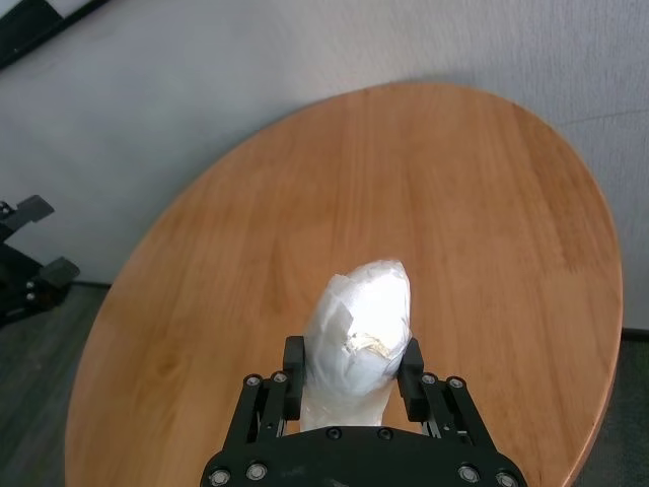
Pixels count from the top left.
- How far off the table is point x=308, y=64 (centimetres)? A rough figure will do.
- Relative to the table, the height of point x=308, y=64 is 6 centimetres.
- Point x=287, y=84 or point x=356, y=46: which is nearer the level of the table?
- The one that's lower is point x=287, y=84.
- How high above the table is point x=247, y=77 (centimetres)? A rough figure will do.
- Point x=247, y=77 is 7 centimetres above the table.
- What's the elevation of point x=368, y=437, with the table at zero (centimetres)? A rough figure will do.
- Point x=368, y=437 is 18 centimetres above the table.
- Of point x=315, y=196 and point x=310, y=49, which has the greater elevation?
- The one that's higher is point x=310, y=49.
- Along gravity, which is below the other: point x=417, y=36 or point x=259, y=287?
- Of point x=417, y=36 and point x=259, y=287, point x=259, y=287 is lower.
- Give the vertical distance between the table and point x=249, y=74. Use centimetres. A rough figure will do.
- Point x=249, y=74 is 7 centimetres above the table.
